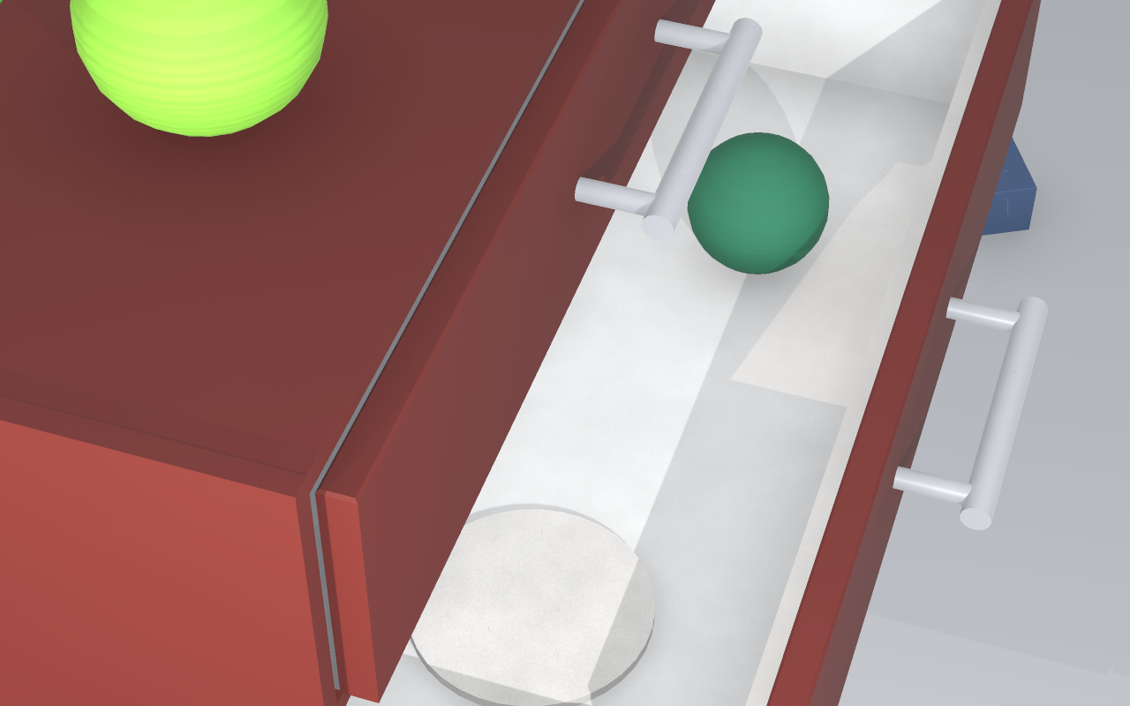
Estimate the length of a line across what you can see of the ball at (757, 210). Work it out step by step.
Actual span ~ 5.6 cm
Edge pixels: (732, 268), (789, 139)
Span in the image = sqrt((789 - 732)**2 + (268 - 139)**2) = 141 px
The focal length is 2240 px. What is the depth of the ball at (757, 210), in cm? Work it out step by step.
Depth = focal length * actual span / span in the image = 2240 * 5.6 / 141 = 89.0 cm
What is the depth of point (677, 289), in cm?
90.7
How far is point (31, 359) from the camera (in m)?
0.60
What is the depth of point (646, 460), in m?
0.84
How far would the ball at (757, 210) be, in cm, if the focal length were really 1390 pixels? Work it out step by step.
Depth = focal length * actual span / span in the image = 1390 * 5.6 / 141 = 55.2 cm
